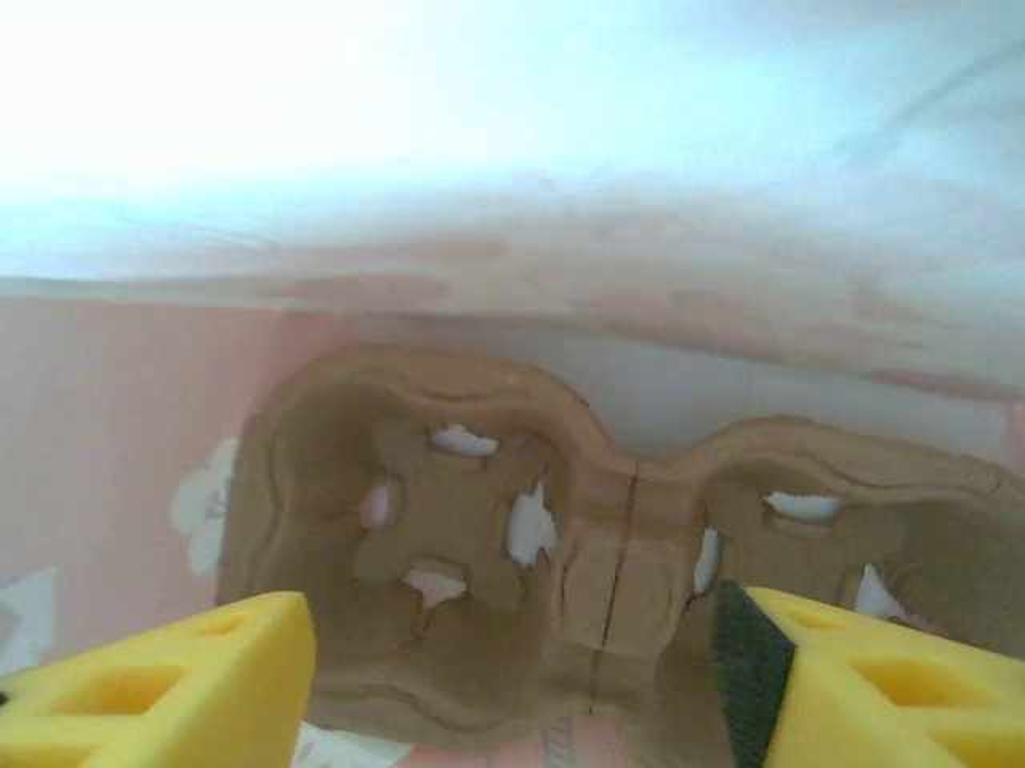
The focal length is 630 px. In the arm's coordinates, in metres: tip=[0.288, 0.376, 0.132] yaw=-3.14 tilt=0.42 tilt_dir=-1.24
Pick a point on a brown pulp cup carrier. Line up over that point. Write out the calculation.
Brown pulp cup carrier: at (482, 512)
Spot straight below the gripper: (562, 473)
Error right in the image ~ -0.027 m
Error up in the image ~ -0.016 m
Image right, in the arm's axes = (cos(yaw), sin(yaw)) = (cos(-3.14), sin(-3.14)) = (-1.000, -0.002)
Image up, in the arm's axes = (-sin(yaw), cos(yaw)) = (0.002, -1.000)
Move = error right * image right + error up * image up = -0.027 * (-1.000, -0.002) + (-0.016) * (0.002, -1.000) = (0.027, 0.016) m
Target = tip + move = (0.288, 0.376) + (0.027, 0.016) = (0.315, 0.392) m
Length of the move = sqrt(0.027**2 + 0.016**2) = 0.031 m
Lined up before moving (within 0.02 m)? 0.031 >= 0.02, so no
